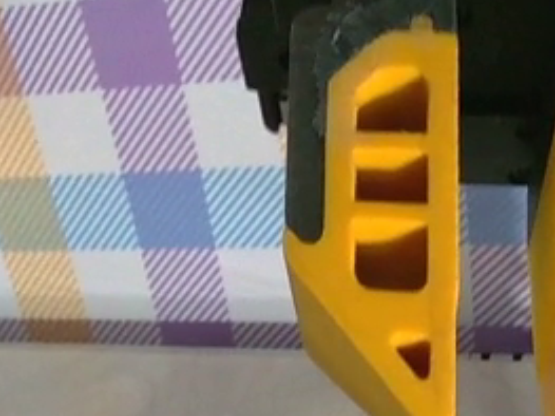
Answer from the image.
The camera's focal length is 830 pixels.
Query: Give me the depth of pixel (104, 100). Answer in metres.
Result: approximately 0.85 m
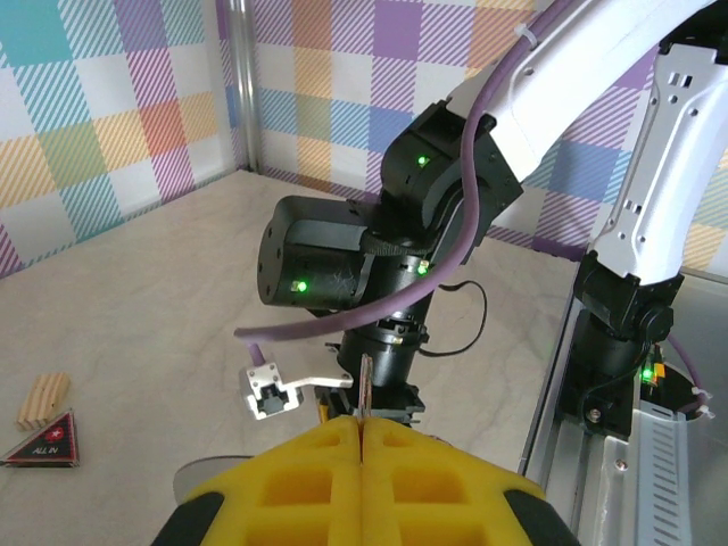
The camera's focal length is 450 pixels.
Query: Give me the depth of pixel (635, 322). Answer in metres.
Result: approximately 0.42 m
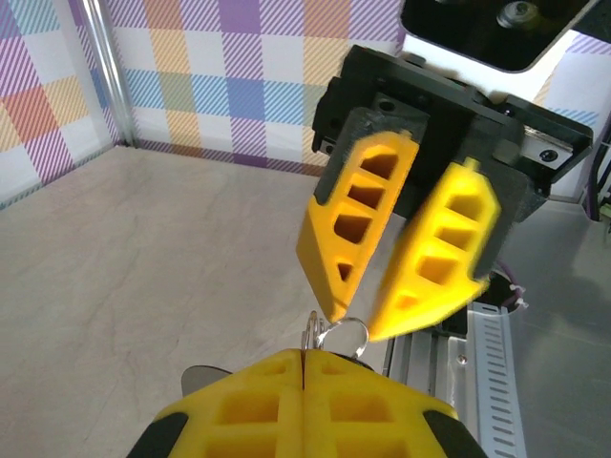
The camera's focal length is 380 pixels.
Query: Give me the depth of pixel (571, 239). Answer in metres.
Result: approximately 0.60 m
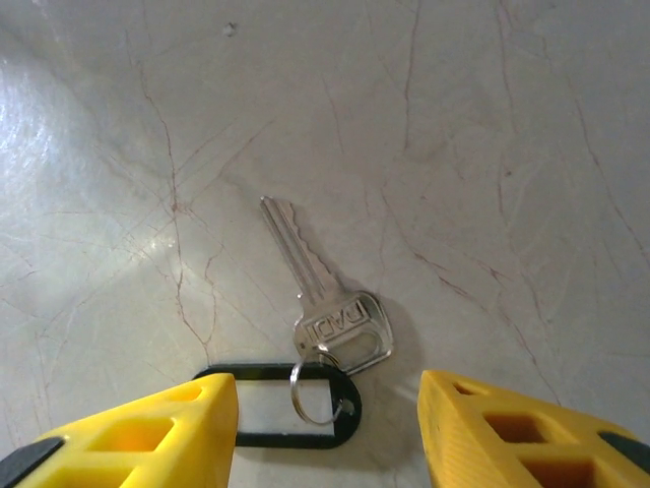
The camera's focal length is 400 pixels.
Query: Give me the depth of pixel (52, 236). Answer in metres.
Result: approximately 0.12 m
